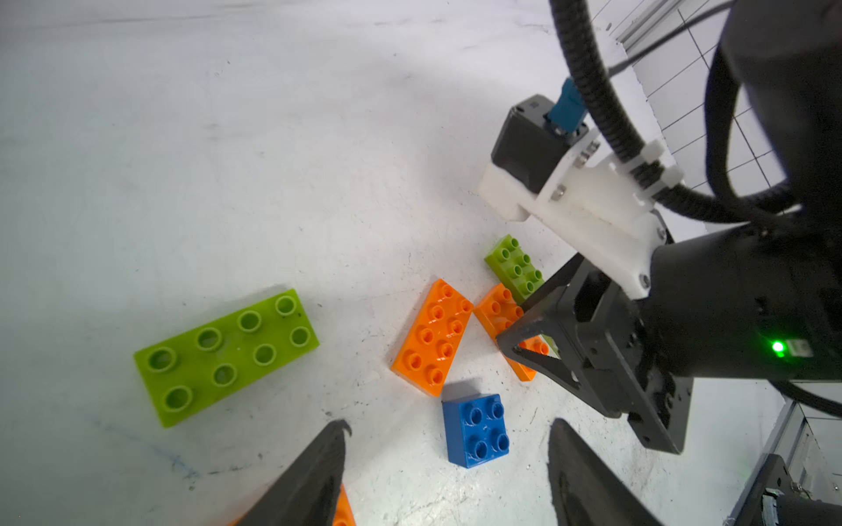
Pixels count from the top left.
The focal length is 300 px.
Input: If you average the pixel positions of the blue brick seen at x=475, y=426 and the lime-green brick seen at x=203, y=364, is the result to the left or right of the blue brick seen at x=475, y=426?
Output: Left
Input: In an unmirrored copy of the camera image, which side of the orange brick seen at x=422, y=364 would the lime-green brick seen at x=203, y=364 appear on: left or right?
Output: Left
